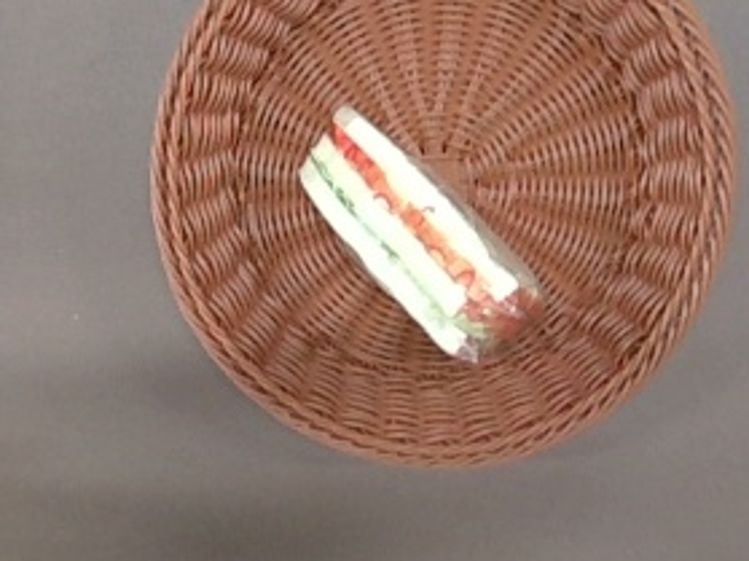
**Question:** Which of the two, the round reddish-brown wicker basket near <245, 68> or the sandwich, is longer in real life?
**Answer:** the round reddish-brown wicker basket

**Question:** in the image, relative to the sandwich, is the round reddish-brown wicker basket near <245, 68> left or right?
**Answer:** left

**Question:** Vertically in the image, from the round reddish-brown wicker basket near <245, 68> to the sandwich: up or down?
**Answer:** down

